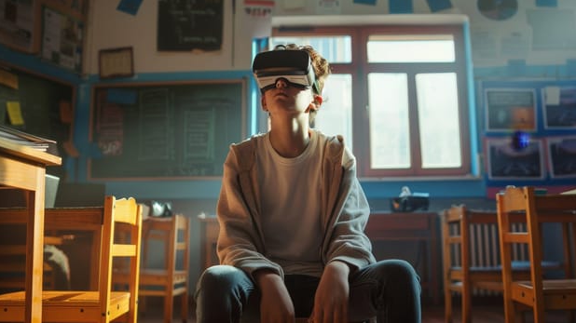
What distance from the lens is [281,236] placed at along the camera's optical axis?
1.16 metres

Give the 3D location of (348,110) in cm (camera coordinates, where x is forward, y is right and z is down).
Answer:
(422, 51, -44)

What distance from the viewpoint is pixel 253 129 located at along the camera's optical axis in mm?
4062

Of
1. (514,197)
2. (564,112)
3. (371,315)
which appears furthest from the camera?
(564,112)

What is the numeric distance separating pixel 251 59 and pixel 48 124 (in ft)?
5.41

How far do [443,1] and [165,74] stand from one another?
2.38 meters

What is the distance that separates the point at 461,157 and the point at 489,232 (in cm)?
69

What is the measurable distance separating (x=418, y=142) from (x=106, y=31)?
2.80 metres

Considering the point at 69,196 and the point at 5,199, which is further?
the point at 69,196

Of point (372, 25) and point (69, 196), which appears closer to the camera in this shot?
point (69, 196)

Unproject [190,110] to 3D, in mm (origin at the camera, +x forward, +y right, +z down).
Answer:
(4069, -803, -423)

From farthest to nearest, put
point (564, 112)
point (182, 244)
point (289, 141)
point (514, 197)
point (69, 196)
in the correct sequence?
point (564, 112), point (182, 244), point (69, 196), point (514, 197), point (289, 141)

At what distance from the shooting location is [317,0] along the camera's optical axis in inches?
163

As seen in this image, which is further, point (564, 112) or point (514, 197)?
point (564, 112)

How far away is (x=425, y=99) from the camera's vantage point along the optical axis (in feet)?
13.8

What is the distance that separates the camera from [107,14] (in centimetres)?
417

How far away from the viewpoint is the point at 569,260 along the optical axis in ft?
9.40

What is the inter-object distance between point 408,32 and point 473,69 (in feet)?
2.10

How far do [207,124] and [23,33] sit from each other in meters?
1.46

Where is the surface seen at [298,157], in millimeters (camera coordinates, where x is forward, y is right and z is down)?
(1205, 26, -9)

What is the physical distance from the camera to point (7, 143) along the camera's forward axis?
1010 millimetres

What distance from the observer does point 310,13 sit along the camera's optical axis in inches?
162

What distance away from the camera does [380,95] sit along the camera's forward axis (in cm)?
423
